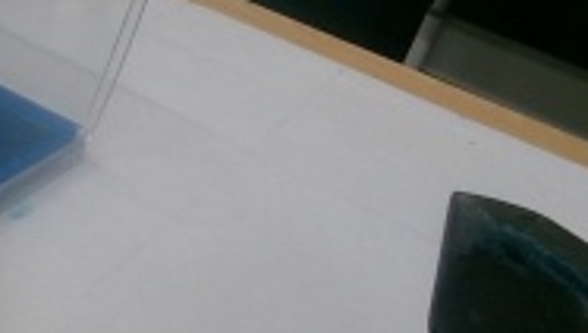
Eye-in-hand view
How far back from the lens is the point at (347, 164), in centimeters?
36.1 cm
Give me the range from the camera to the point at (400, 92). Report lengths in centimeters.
45.9 cm
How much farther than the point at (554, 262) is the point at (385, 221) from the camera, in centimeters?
24.4 cm
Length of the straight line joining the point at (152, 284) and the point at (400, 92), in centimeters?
26.1 cm
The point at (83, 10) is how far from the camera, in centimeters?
29.5 cm
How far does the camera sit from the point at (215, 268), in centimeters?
26.1 cm
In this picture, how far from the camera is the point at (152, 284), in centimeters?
24.2 cm
